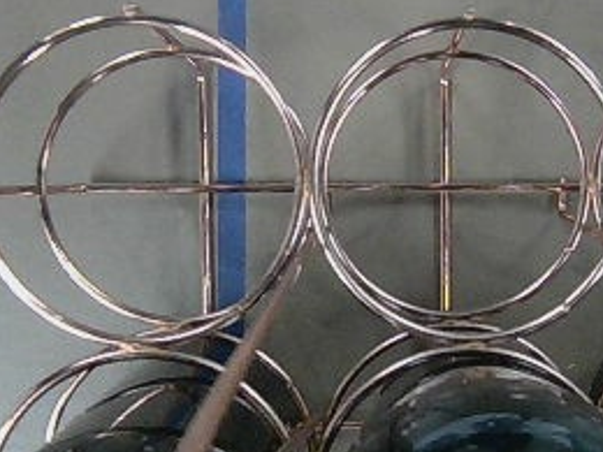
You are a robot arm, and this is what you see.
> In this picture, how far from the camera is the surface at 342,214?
Somewhere near 397 mm.
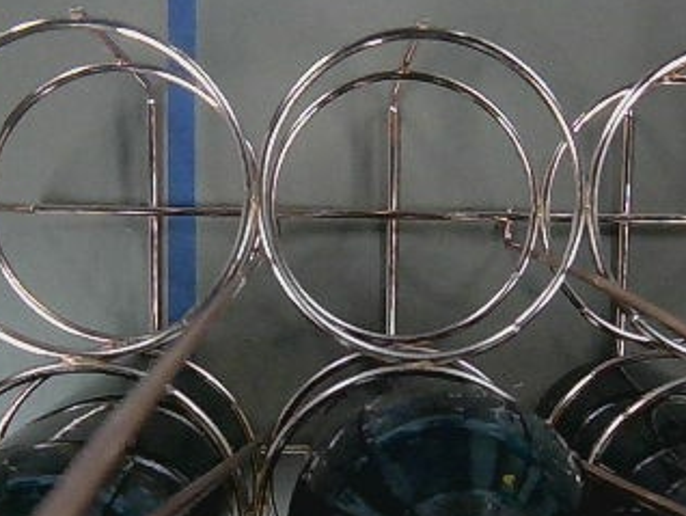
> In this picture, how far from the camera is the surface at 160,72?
Somewhere near 322 mm.
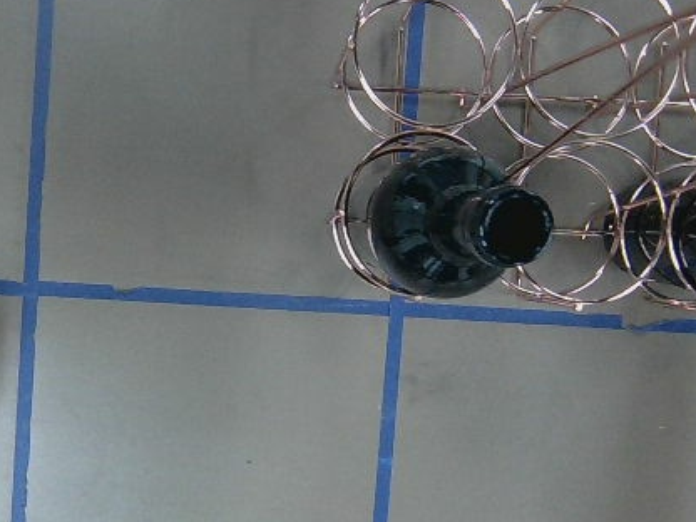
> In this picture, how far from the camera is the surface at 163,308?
Somewhere near 506 mm.
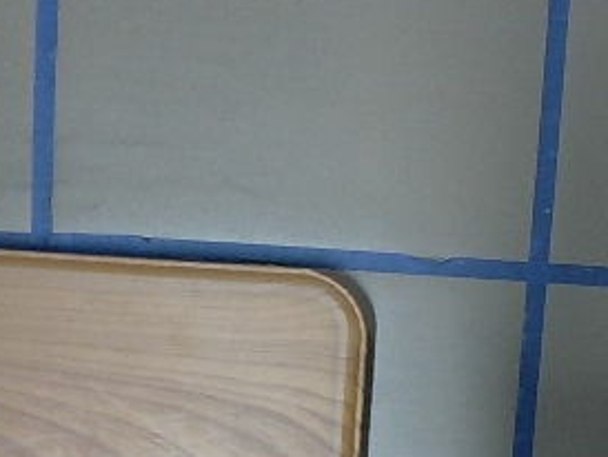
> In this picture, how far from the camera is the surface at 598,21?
Somewhere near 488 mm.
